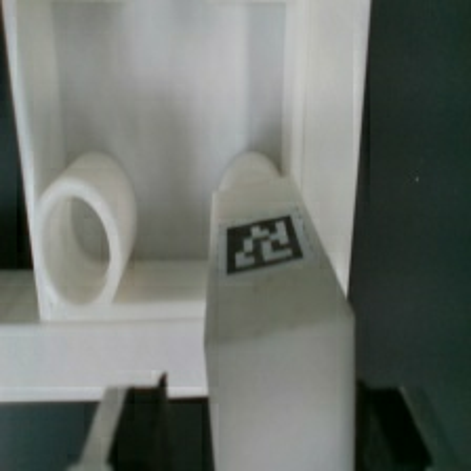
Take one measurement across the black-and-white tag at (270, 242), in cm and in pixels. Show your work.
Real size ≈ 2.4 cm
Endpoints: (220, 253), (304, 235)
Apparent size = √((304 - 220)² + (253 - 235)²) = 86 px
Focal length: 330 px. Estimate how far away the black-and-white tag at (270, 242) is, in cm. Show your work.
Depth = focal length × real size / apparent size = 330 × 2.4 / 86 = 9.2 cm
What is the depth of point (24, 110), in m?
0.116
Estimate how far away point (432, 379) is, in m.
0.180
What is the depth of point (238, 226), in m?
0.104
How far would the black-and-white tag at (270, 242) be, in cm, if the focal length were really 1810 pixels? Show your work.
Depth = focal length × real size / apparent size = 1810 × 2.4 / 86 = 50.5 cm
